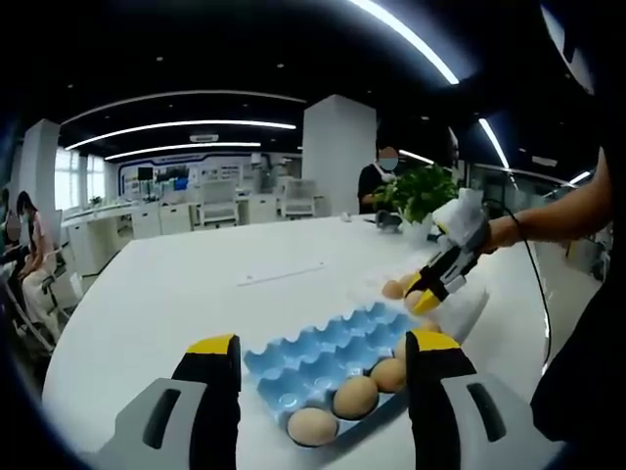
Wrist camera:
Please tell me the depth of the potted plant at (418, 196) as seen from the camera.
It's about 72.8 centimeters away.
Compare the blue egg tray at (324, 352) with the white table at (197, 279): which one is closer to the camera?
That's the blue egg tray.
Judging by depth only, is the surface at (362, 273) nearer to the viewer than the surface at (280, 153)?
yes
Give me the depth of the surface at (337, 177).
I'd say 323.0 centimeters.
which one is more distant the surface at (383, 292) or the surface at (450, 93)
I'd go with the surface at (450, 93).
The surface at (238, 229) is how far from the camera?
Maybe 94.8 centimeters.
Tell me the distance from the viewpoint to the surface at (343, 338).
It's about 25.3 centimeters away.
